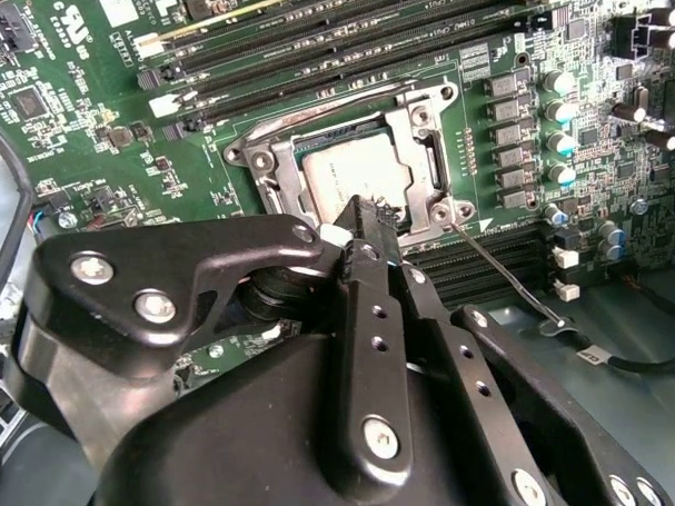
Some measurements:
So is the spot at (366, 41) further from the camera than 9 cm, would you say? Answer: Yes
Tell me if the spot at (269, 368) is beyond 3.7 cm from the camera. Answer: Yes
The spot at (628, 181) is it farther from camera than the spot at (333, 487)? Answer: Yes
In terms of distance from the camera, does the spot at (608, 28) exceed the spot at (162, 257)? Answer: Yes
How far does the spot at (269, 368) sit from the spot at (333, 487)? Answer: Around 2.3 cm, point to point.
